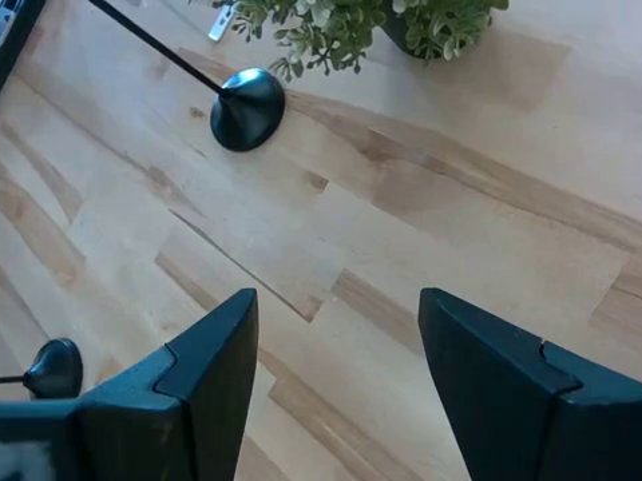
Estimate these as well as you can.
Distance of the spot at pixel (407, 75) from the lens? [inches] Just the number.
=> 11.5
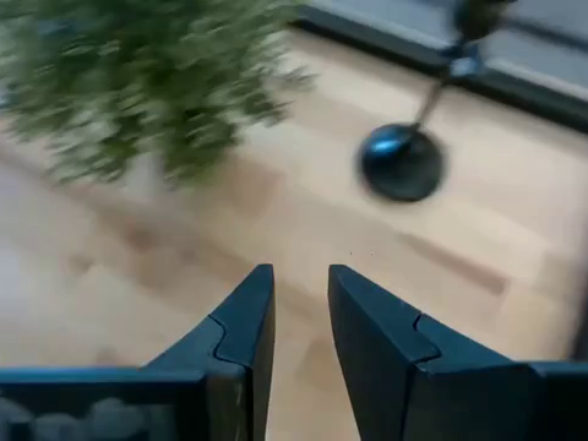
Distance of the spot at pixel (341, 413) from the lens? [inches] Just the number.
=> 10.2
